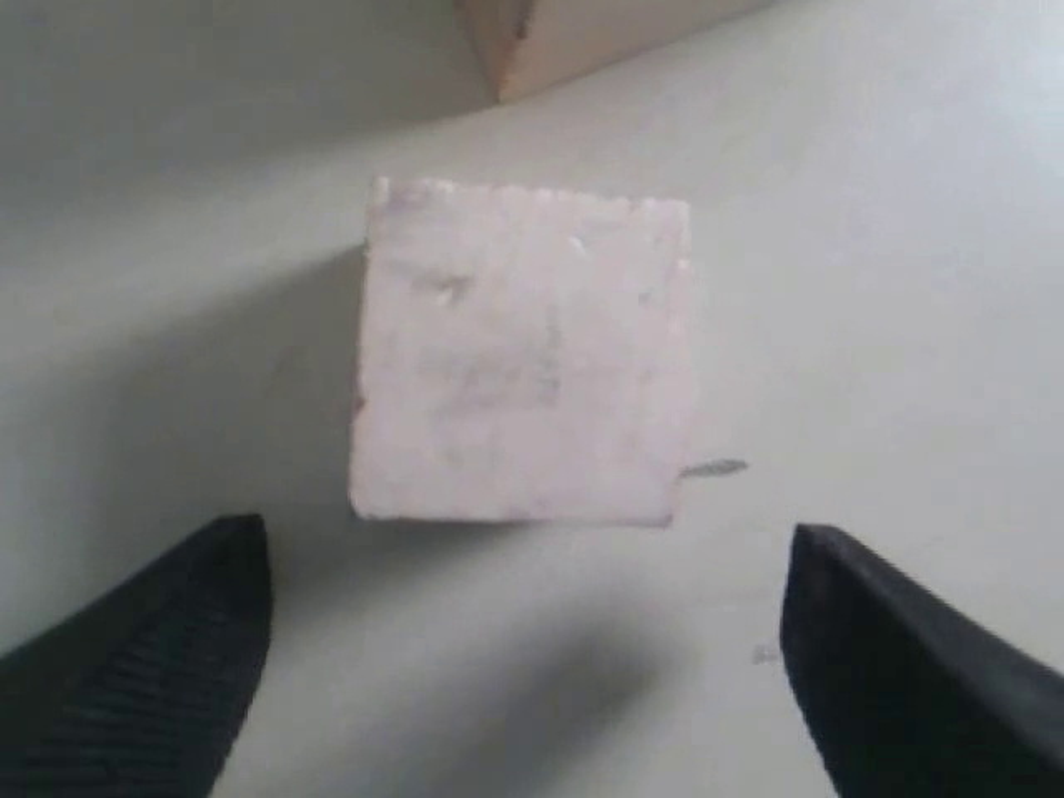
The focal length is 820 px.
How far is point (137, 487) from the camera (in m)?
0.125
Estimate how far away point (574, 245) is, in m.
0.097
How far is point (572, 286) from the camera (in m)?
0.097
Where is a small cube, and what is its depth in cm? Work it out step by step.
Location: (526, 381)
Edges: (359, 345), (690, 371)
Apparent span = √((690 - 359)² + (371 - 345)²) = 332 px
Physical span ≈ 3.9 cm
Depth = focal length × physical span / apparent span = 820 × 3.9 / 332 = 9.6 cm
